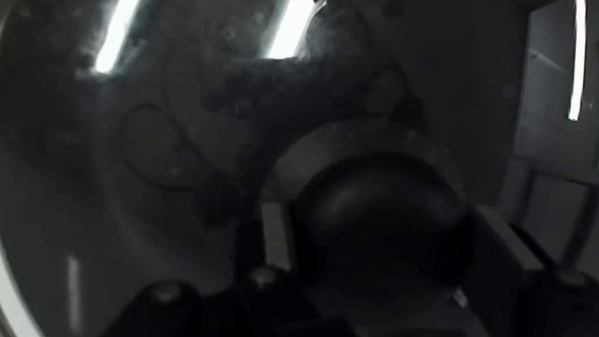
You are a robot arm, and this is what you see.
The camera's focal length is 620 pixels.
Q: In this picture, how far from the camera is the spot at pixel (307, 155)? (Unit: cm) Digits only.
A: 17
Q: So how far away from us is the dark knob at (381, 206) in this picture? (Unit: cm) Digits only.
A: 15
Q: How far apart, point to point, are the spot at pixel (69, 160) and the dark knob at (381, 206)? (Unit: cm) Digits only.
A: 11
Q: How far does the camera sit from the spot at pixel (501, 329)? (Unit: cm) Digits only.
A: 14
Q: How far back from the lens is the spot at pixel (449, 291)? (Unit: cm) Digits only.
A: 16
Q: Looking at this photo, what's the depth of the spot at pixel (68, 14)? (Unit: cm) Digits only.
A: 19
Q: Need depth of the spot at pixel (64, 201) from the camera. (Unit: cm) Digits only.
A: 20
